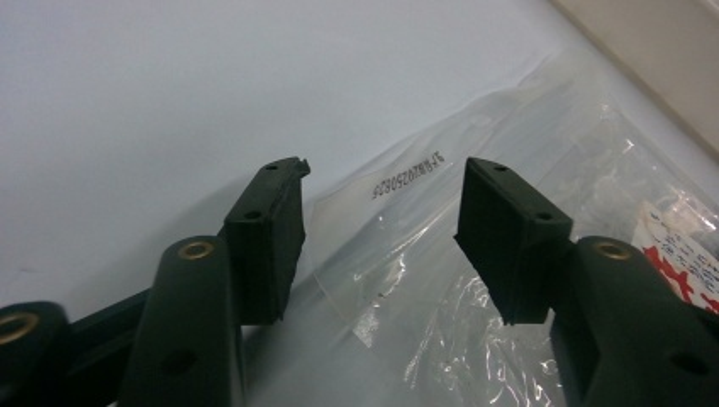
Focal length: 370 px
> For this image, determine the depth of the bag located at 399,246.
123 millimeters
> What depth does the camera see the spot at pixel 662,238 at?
148 millimeters
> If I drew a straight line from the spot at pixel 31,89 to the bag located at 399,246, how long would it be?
116 millimeters
